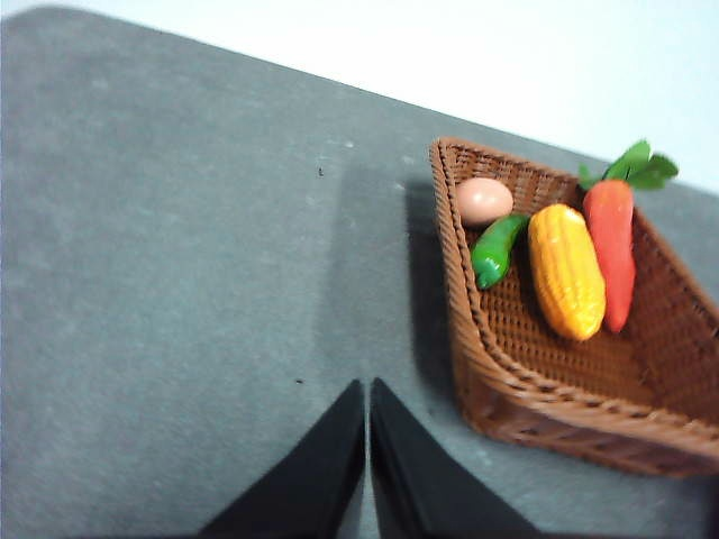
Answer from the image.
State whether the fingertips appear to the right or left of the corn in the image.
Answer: left
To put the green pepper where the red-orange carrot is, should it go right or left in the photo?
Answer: right
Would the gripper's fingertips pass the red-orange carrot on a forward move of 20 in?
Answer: yes
